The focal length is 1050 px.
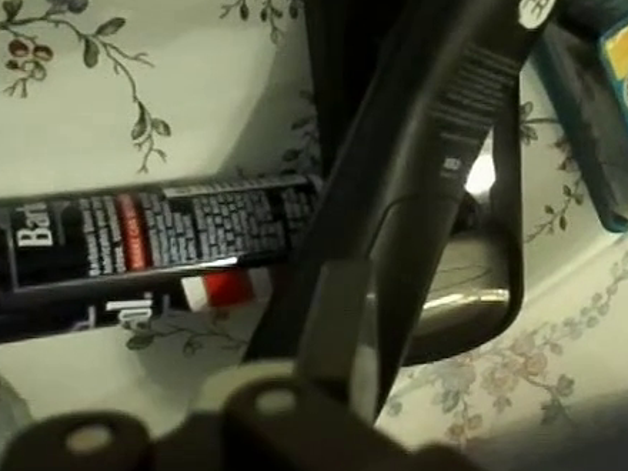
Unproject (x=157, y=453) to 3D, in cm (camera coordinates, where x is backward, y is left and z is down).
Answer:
(-11.8, 1.6, 2.3)

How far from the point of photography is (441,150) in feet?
0.86

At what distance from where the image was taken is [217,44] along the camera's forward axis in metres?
0.28

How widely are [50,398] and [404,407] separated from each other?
4.56 inches

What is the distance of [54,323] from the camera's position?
28.1 cm

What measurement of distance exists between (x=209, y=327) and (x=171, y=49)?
9.1 cm

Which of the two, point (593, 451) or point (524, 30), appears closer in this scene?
point (524, 30)

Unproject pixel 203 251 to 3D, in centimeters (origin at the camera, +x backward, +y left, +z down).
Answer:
(-28.5, 2.8, 0.4)

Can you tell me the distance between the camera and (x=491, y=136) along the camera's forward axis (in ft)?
1.00

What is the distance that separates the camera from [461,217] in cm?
31.2

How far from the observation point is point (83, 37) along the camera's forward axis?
10.74 inches

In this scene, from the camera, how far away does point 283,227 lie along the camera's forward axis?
293 millimetres

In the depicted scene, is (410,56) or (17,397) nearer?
(410,56)

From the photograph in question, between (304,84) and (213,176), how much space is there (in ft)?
0.12

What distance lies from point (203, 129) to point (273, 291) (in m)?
0.05

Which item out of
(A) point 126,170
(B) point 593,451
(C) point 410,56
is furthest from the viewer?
(B) point 593,451

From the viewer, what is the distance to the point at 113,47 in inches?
10.88

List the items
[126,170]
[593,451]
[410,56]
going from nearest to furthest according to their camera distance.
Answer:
[410,56]
[126,170]
[593,451]

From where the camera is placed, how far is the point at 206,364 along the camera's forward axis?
1.103 feet

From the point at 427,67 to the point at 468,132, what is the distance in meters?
0.02

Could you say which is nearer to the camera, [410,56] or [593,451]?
[410,56]

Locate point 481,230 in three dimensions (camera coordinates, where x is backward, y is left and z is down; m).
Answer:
(-0.319, -0.052, -0.001)

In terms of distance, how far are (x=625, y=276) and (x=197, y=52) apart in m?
0.18
